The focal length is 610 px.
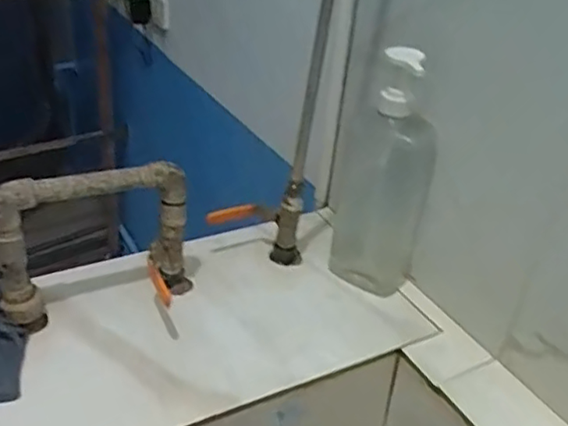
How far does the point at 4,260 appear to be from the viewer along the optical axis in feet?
1.868

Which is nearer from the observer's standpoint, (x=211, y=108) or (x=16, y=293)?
(x=16, y=293)

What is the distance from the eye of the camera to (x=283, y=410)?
0.611m

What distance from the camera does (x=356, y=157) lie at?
756 millimetres

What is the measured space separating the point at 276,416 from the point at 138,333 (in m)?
0.165

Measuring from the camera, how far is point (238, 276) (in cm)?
73.2

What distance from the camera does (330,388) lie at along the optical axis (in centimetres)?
63.2

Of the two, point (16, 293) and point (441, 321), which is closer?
point (16, 293)

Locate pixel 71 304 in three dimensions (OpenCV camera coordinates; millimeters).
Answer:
(-235, 101, 664)

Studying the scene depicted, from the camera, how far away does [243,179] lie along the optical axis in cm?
151.3

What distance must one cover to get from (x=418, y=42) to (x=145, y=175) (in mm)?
322

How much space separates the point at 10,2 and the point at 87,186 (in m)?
1.166

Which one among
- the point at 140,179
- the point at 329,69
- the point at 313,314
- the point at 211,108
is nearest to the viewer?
the point at 140,179

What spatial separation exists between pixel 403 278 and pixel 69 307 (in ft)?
1.275

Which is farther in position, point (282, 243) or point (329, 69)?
point (329, 69)

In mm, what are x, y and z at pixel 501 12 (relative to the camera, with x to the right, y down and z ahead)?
(215, -199, 615)

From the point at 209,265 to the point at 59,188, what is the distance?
0.774 ft

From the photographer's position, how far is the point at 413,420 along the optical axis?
0.707 metres

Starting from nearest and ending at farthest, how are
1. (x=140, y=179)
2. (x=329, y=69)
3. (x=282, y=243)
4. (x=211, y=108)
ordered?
(x=140, y=179), (x=282, y=243), (x=329, y=69), (x=211, y=108)

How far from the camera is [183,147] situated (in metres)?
1.581

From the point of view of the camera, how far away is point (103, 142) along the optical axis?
1.770m

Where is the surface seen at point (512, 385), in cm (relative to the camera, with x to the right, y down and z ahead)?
(23.1, 17.5, 63.3)

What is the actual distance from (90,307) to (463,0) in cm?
50.9
